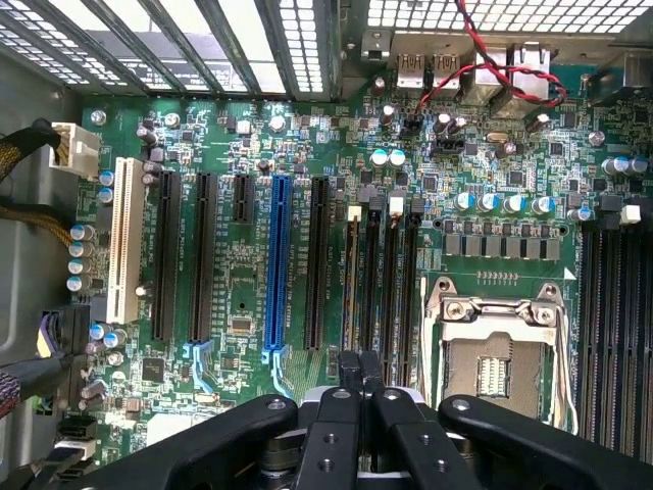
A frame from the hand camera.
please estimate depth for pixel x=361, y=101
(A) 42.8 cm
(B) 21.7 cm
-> (B)
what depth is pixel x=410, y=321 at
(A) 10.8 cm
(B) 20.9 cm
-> (B)
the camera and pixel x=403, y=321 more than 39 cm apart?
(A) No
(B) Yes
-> (A)
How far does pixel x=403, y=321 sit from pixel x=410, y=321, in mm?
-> 4 mm
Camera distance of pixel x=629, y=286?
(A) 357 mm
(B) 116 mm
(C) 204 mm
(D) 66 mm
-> (C)
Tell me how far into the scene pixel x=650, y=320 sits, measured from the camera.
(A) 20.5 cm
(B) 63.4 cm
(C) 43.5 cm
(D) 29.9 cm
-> (A)
